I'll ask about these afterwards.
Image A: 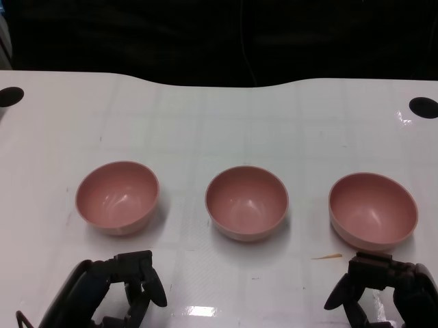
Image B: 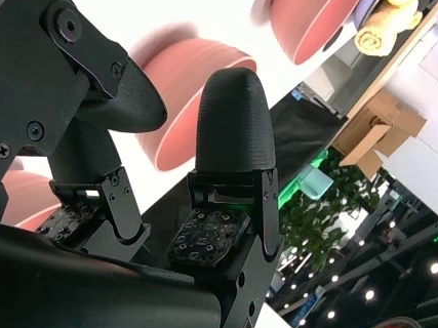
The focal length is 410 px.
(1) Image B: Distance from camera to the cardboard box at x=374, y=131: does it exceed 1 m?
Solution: Yes.
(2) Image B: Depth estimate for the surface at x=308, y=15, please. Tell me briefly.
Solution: 0.38 m, roughly.
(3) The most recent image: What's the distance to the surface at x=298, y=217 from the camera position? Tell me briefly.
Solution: Roughly 3.49 m.
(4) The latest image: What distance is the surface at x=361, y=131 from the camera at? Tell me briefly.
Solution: Close to 2.32 m.
